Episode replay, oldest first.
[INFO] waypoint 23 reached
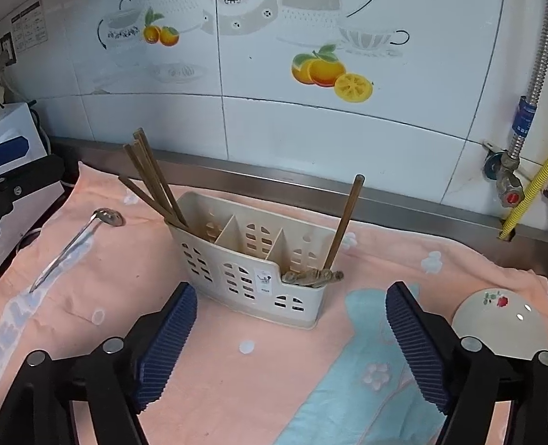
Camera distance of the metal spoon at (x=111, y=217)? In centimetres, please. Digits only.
50
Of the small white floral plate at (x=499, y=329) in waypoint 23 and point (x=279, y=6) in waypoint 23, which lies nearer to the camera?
point (x=279, y=6) in waypoint 23
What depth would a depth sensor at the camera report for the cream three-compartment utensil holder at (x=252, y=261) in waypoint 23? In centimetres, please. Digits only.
30
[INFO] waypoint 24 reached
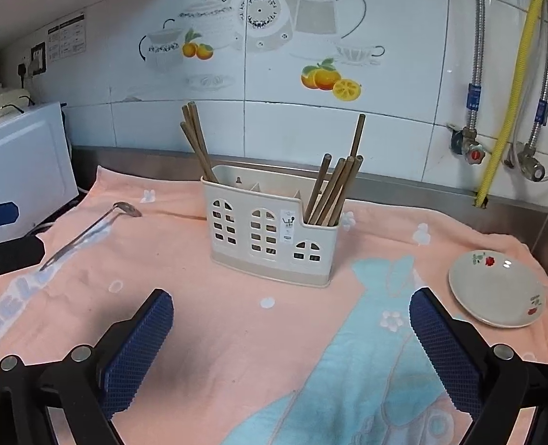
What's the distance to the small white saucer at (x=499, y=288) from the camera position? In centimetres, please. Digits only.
38
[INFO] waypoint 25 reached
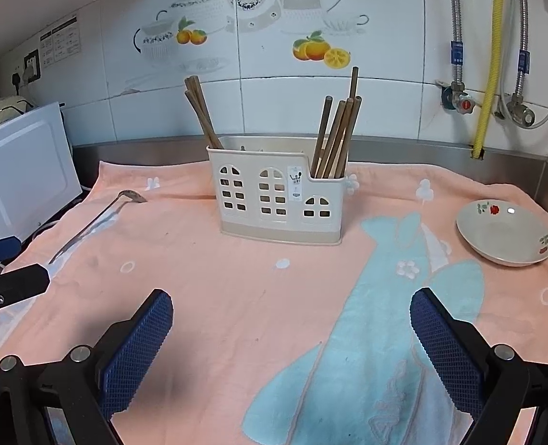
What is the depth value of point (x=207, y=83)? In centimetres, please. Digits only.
51
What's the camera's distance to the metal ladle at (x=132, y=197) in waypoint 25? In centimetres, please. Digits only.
55
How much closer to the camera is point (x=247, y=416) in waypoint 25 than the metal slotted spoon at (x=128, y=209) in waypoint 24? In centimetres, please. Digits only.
32
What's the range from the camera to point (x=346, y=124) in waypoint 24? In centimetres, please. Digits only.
47
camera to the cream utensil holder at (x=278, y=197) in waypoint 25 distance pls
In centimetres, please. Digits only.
41
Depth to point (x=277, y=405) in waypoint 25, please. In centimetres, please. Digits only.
23
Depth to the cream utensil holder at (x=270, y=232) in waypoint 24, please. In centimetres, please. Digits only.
40
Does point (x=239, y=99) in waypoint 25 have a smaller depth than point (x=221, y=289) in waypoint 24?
no
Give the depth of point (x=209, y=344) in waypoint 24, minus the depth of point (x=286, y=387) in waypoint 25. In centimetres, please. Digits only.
9
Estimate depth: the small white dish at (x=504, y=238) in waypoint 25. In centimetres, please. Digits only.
38
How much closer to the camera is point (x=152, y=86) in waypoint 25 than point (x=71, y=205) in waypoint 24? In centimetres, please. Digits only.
8
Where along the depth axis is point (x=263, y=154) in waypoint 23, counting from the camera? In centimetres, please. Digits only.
43
